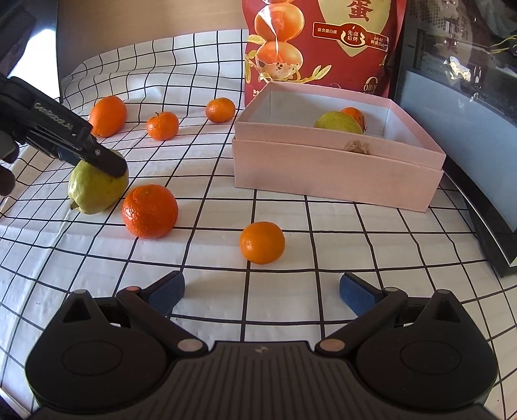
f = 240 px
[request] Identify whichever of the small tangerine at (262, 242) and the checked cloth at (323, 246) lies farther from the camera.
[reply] checked cloth
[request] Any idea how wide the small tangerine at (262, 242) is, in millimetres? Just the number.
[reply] 30
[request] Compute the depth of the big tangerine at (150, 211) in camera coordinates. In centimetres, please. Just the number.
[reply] 16.5
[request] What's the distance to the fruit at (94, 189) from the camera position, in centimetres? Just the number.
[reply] 17.6
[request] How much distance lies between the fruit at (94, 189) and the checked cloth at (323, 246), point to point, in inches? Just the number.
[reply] 8.0
